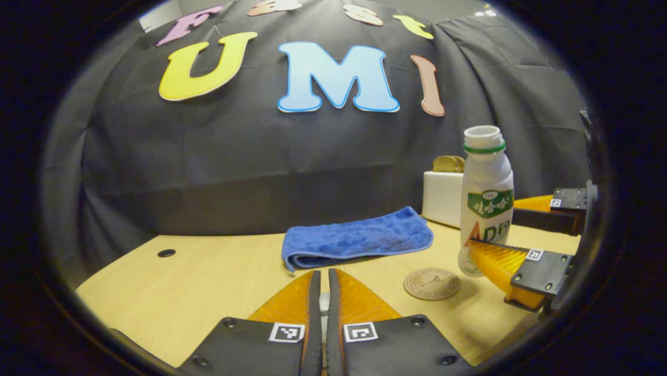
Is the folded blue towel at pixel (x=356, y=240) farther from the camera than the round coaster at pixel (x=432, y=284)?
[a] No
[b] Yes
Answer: [b]
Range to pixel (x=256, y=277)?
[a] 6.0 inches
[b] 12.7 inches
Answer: [b]
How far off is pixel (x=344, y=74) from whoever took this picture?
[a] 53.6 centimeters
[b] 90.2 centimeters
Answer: [a]
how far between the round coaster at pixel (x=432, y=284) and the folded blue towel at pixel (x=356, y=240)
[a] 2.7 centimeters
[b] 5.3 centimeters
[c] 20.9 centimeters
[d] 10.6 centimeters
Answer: [c]
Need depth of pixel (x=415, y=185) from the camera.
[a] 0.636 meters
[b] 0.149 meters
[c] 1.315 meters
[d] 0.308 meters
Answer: [a]
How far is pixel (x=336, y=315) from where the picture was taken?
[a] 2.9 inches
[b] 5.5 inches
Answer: [a]
